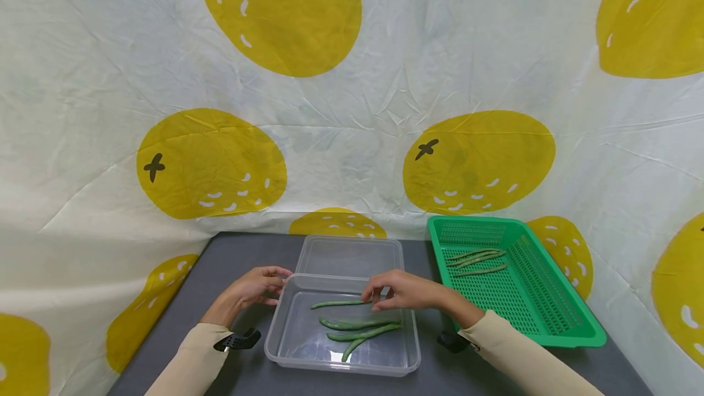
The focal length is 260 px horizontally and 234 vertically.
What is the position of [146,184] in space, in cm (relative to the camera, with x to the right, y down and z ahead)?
(-40.6, -2.9, 52.4)

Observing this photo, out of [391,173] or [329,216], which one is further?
[329,216]

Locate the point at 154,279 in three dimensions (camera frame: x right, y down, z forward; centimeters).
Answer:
(-40.6, 19.3, 54.6)

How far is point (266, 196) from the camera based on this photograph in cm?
69.9

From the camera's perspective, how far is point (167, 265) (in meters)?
0.601

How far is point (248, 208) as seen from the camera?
2.365ft

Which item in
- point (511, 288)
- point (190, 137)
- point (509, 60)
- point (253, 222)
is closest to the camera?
point (509, 60)

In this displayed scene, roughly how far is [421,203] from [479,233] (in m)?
0.199

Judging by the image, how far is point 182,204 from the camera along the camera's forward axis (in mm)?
631

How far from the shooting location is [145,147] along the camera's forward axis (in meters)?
0.501

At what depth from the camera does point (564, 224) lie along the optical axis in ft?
2.151

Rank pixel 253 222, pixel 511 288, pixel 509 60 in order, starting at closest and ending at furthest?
pixel 509 60 → pixel 511 288 → pixel 253 222

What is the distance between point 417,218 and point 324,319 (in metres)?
0.375

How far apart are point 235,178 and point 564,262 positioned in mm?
902

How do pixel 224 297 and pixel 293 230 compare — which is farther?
pixel 293 230

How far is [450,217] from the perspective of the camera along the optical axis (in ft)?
2.300

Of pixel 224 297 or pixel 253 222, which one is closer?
pixel 224 297

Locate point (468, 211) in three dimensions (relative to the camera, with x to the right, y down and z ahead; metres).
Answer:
(0.338, 0.043, 0.713)

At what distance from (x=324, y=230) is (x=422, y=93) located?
0.487 metres

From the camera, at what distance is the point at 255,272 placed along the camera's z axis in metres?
0.549

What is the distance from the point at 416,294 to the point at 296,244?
1.407 ft

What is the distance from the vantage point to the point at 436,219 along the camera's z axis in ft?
2.309

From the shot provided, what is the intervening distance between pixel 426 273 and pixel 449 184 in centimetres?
27.0
